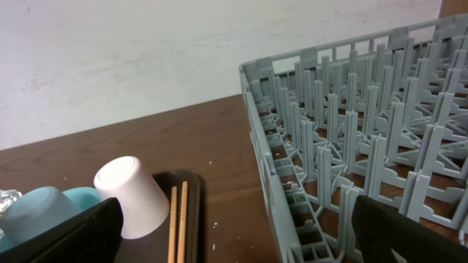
- how should u move the fingers to reach the black tray seen at x=145, y=249 (side, height, depth)
Options: right: 4.1 inches / down: 6.8 inches / forward: 4.8 inches | left: 4.1 inches / up: 6.8 inches / forward: 4.8 inches | left: 4.1 inches / down: 6.8 inches / forward: 4.8 inches | right: 4.1 inches / up: 6.8 inches / forward: 4.8 inches
- left: 4.1 inches / down: 6.8 inches / forward: 4.8 inches
